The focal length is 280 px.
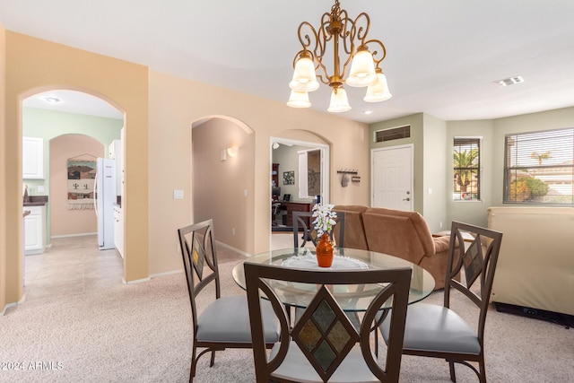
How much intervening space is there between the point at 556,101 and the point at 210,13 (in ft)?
19.0

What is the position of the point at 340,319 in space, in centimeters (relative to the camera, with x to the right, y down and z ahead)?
(18, 43, 92)

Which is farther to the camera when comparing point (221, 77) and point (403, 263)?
point (221, 77)

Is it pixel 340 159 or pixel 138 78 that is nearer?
pixel 138 78

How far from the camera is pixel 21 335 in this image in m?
2.16

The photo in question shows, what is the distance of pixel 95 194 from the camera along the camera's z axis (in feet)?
17.4

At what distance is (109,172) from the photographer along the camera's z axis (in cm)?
505

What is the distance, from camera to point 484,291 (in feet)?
4.71

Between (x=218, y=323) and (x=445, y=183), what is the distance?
6.09 metres

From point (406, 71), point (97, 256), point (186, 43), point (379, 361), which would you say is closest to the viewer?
point (379, 361)

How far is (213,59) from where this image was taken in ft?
10.5

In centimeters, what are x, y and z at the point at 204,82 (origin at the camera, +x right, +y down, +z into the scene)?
(-115, -153, 387)

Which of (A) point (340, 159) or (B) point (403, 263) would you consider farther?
(A) point (340, 159)

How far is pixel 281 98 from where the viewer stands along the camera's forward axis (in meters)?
4.50

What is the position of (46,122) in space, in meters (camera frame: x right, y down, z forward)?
(-4.43, -1.27, 5.09)

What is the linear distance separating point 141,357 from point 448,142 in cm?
664

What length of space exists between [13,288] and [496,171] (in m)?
8.01

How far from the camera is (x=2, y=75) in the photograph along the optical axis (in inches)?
100

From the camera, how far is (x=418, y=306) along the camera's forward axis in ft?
5.37

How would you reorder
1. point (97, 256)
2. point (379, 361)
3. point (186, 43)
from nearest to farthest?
point (379, 361) → point (186, 43) → point (97, 256)

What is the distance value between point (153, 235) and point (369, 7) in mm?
3385

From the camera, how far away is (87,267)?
394 cm

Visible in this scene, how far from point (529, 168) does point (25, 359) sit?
7.81m
